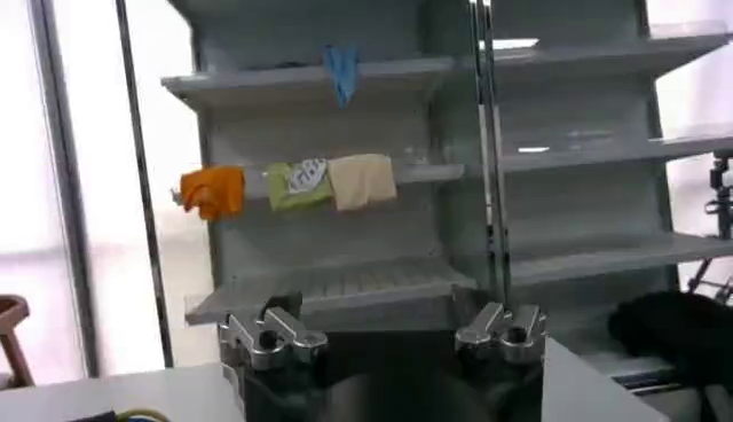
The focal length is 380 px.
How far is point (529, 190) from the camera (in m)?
1.585
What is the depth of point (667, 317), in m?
1.244
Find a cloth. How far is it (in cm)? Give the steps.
Position in the image: (362, 176)
Edge pixels: (333, 186), (393, 174)
Apparent size = sqrt((393 - 333)**2 + (186 - 174)**2) = 61 px
Real size ~ 18.9 cm
Depth = focal length * real size / apparent size = 380 * 18.9 / 61 = 117.7 cm
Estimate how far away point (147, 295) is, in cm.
172.7
